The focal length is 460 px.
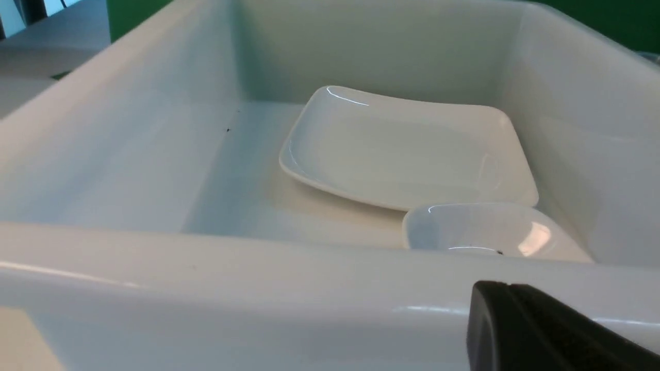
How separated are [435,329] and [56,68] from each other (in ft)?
2.220

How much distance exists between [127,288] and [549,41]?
50.2 cm

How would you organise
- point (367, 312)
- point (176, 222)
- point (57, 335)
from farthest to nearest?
point (176, 222)
point (57, 335)
point (367, 312)

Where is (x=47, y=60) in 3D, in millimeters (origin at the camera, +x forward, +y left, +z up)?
(660, 401, 186)

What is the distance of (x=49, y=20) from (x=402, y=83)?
0.655 m

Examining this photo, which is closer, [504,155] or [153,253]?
[153,253]

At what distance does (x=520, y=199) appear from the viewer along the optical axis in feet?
1.387

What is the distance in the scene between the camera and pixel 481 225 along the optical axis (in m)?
0.355

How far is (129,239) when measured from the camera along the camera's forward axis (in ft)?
0.505

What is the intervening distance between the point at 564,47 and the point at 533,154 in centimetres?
11.0

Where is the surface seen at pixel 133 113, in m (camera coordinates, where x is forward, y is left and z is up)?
(0.291, 0.123, 0.049)

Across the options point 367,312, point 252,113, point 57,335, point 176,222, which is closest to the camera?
point 367,312

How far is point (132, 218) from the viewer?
0.942 ft

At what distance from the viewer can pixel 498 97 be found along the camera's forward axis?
1.929 feet

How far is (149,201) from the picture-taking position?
12.18 inches

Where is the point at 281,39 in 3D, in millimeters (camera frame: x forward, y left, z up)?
(561, 61, 183)

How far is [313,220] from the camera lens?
1.252 feet

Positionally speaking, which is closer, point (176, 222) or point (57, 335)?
point (57, 335)

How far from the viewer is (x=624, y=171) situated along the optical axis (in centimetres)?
35.7

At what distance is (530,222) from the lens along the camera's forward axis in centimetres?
35.0

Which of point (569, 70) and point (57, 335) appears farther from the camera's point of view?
point (569, 70)

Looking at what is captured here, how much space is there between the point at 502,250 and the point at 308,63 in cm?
34.1

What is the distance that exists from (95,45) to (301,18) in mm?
380
